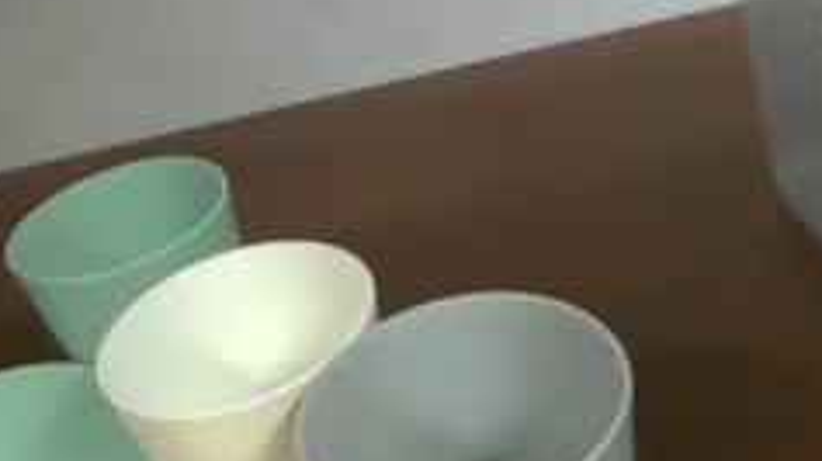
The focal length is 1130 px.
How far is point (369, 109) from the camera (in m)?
0.60
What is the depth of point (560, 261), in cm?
43.6
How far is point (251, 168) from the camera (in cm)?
58.3
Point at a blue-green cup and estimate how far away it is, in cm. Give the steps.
Location: (140, 220)
Edges: (35, 305), (213, 167)
Size in pixels = √((213 - 35)² + (305 - 167)²) = 225 px
Physical size ≈ 7.8 cm
Depth = focal length × physical size / size in pixels = 1130 × 7.8 / 225 = 39.2 cm
